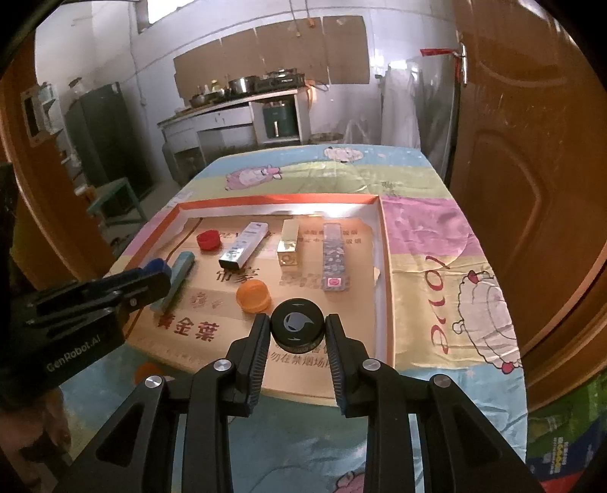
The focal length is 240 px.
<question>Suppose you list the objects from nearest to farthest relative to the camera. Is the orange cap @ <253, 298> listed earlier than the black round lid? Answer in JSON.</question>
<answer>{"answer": "no"}</answer>
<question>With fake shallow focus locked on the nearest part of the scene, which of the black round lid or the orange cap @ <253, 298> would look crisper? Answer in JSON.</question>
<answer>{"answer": "the black round lid"}</answer>
